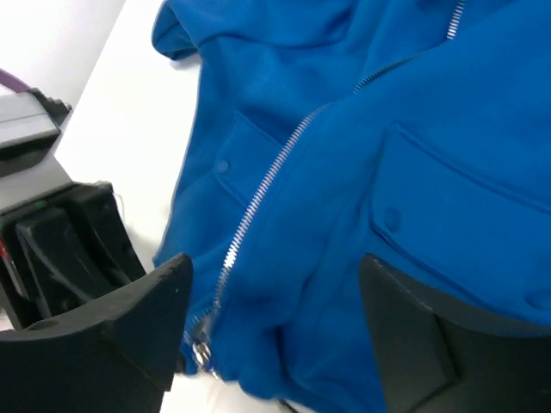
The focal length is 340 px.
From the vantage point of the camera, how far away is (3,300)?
193 millimetres

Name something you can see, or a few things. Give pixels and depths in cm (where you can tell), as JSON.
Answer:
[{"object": "zipper", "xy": [274, 172]}, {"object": "metal slider", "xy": [200, 351], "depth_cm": 20.5}]

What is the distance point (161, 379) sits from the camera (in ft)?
0.350

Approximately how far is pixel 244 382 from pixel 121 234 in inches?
4.95

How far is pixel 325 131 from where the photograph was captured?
0.745ft

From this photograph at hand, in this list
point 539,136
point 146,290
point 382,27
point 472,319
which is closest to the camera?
point 472,319

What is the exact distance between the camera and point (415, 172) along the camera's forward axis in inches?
9.11

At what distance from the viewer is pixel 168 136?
0.445m

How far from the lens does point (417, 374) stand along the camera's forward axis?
0.087 m

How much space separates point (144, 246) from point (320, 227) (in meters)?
0.272

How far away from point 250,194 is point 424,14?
208 mm

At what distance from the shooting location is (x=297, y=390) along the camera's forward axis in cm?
25.8

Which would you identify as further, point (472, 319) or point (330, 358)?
point (330, 358)

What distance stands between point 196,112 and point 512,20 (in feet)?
0.930

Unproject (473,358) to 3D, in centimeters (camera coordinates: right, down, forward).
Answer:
(3.6, 2.8, 6.2)

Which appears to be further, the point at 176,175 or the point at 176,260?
the point at 176,175

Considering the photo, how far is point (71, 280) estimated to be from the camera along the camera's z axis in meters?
0.186

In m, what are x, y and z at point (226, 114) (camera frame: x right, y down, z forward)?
(-0.053, -0.094, 0.339)
